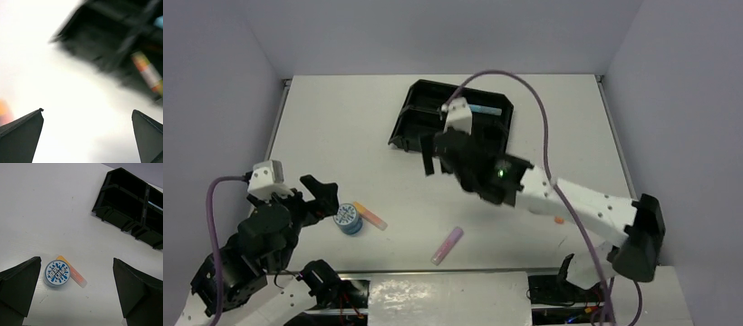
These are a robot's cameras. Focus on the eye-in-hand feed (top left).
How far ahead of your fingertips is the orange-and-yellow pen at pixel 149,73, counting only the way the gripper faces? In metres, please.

0.210 m

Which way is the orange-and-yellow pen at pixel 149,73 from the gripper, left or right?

right

